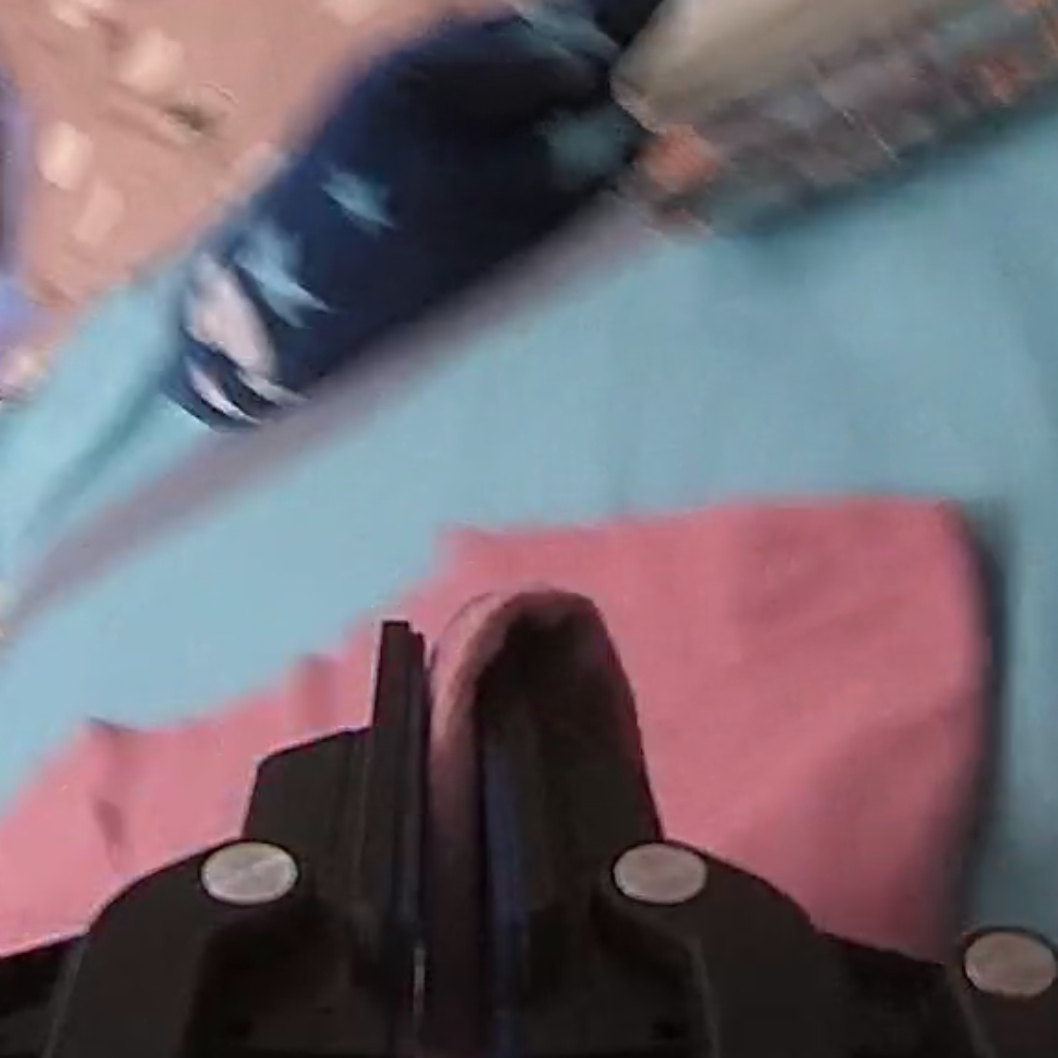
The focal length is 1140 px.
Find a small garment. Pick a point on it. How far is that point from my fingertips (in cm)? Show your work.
Where the fingertips would meet: at (441, 673), depth ≈ 12.9 cm
Small garment: at (477, 135), depth ≈ 44.8 cm
Ahead = object depth - fingertip depth = 44.8 - 12.9 = 31.9 cm
Right of the fingertips ≈ 1.7 cm
Down from the fingertips ≈ -12.6 cm
Straight-line distance = √(ahead² + right² + down²) = √(31.9² + 1.7² + (-12.6)²) = 34.3 cm
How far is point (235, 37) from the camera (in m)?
1.024
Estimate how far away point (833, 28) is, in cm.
30.5
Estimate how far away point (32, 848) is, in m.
0.404
